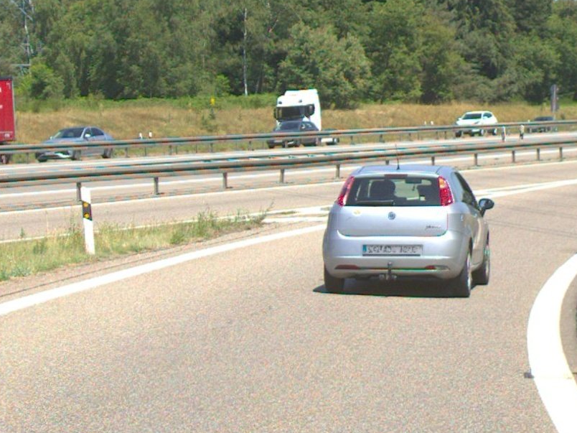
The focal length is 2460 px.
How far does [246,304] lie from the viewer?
26.4 meters

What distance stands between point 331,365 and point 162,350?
1.75 m

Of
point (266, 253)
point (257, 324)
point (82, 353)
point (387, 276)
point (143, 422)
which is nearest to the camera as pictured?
point (143, 422)

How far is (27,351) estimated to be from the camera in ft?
65.5

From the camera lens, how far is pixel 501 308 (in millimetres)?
26817

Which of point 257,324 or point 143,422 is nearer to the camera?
point 143,422

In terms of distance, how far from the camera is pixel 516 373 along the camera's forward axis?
19524 mm

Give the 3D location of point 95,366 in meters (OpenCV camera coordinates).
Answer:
(-1.47, 1.14, 18.74)

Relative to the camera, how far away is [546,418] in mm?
16019

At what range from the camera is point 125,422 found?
1507 cm

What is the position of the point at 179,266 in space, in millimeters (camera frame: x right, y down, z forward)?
(-1478, 660, 33147)

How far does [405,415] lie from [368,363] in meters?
3.87

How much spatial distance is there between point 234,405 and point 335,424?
1138 mm

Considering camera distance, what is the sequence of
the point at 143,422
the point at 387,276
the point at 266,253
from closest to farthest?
the point at 143,422 < the point at 387,276 < the point at 266,253

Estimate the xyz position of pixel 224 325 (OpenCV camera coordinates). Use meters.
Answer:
(-0.61, 1.03, 23.47)

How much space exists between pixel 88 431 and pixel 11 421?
0.61m

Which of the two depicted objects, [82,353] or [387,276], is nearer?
[82,353]

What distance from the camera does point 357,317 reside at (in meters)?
24.9

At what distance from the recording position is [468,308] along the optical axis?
26.6 metres

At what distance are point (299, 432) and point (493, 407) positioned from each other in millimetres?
2349

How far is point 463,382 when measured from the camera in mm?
18510

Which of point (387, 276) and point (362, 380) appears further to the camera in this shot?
point (387, 276)

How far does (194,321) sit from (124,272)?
760cm
